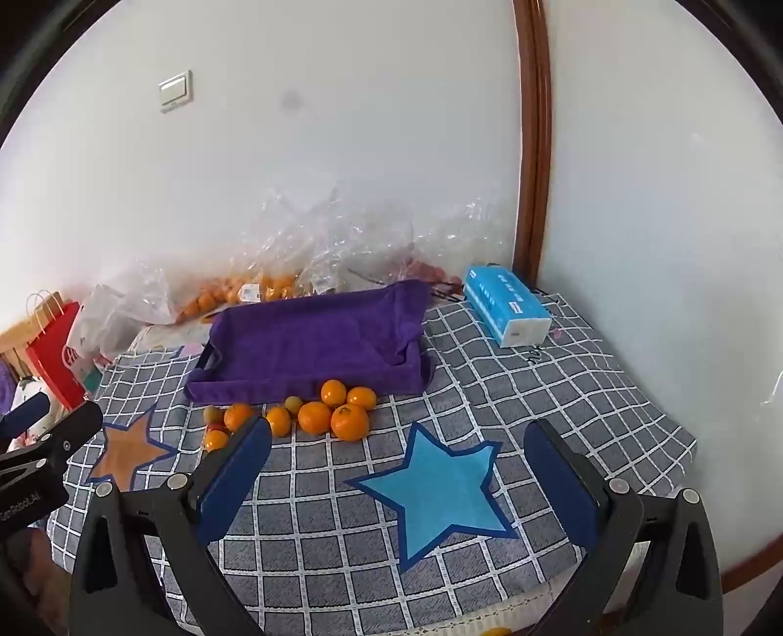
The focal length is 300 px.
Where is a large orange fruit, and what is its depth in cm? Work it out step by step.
Pixel: (349, 420)
Opposite edges: (349, 404), (349, 441)
Apparent span = 441 − 404 = 37 px
Actual span ≈ 4.1 cm
Distance from the camera = focal length × actual span ÷ apparent span = 300 × 4.1 ÷ 37 = 33.2 cm
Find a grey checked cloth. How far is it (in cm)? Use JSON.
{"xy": [308, 553], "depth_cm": 21.7}
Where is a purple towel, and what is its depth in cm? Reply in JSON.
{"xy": [267, 352], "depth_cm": 44.8}
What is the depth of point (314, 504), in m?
0.254
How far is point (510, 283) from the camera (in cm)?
47.1
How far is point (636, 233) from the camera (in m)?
0.363
